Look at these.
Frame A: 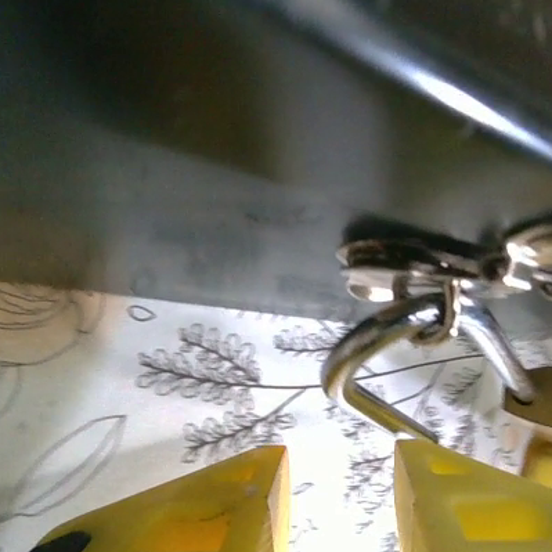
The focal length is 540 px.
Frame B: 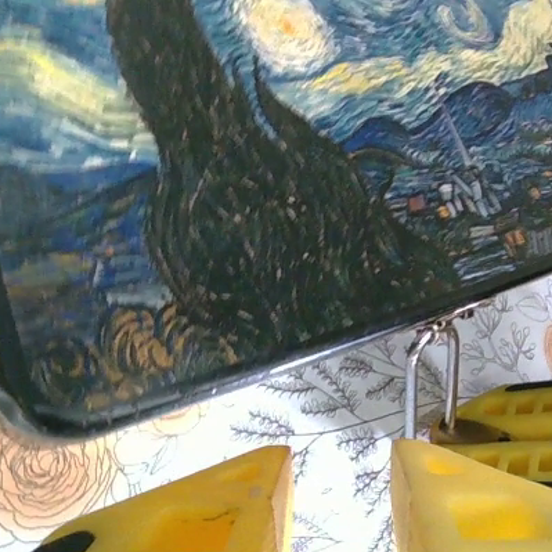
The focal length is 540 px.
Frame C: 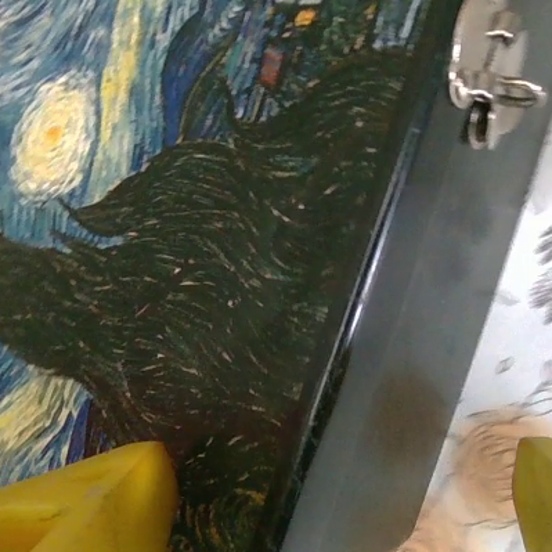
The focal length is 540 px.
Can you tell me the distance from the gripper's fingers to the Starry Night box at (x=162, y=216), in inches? 2.3 inches
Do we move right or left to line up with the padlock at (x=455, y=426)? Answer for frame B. right
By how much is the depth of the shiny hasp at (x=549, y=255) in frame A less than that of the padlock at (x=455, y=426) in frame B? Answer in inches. 5.9 inches
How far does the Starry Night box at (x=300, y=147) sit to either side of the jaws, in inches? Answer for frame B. left by 0.4 inches
